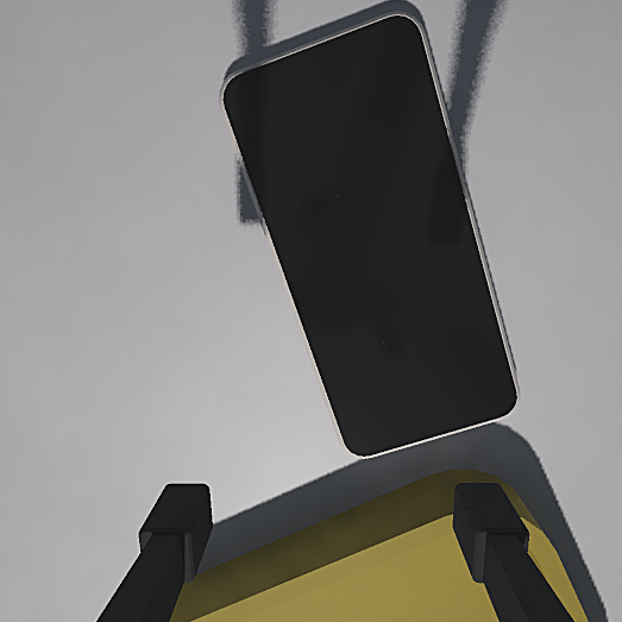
**Less than 0.28 m between the lens and pixel <51, 208>?
a: Yes
b: No**
a

**How far does pixel <168, 370> sit from pixel <490, 272>?
a: 0.028 m
b: 0.013 m
c: 0.061 m
d: 0.131 m**
d

**Depth of the phone at pixel <374, 233> from the viewer?
a: 0.151 m
b: 0.083 m
c: 0.274 m
d: 0.046 m**
a

**Give the 3D distance separating the phone at pixel <374, 233> and pixel <319, 477>.
a: 0.225 m
b: 0.104 m**
b

**quick q: pixel <221, 90> farther from cam than pixel <168, 370>?
a: No
b: Yes**
a

